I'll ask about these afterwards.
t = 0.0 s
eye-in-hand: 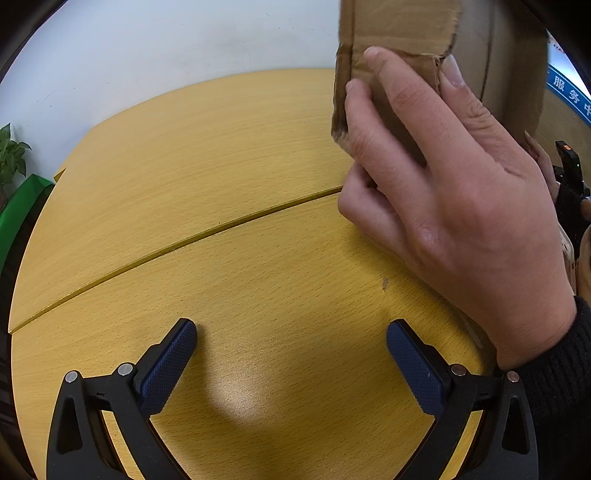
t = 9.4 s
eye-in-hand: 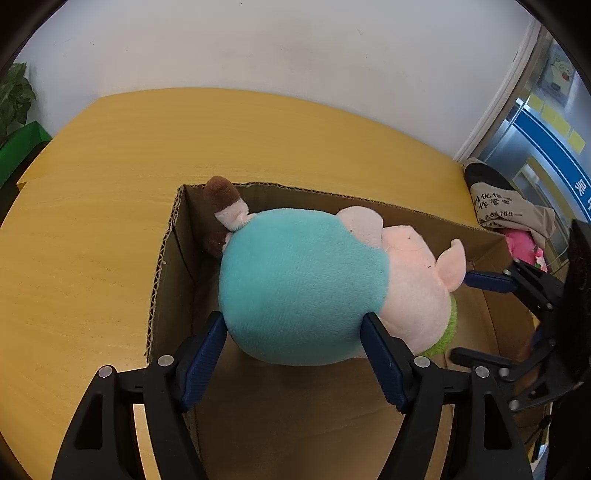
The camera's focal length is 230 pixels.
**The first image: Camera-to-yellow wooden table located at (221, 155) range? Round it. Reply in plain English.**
Approximately 21 cm.

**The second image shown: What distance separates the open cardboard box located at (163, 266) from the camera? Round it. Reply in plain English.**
It's 10 cm away.

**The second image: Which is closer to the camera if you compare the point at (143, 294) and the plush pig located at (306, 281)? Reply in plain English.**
The plush pig located at (306, 281) is closer to the camera.

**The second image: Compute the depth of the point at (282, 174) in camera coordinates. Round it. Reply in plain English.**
I'd say 30 cm.

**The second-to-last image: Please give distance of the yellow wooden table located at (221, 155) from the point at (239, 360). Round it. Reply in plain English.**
That's roughly 20 cm.

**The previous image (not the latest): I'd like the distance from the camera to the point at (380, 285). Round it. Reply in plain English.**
Approximately 13 cm.

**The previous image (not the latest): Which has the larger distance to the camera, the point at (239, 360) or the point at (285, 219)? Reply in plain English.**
The point at (285, 219), it's more distant.

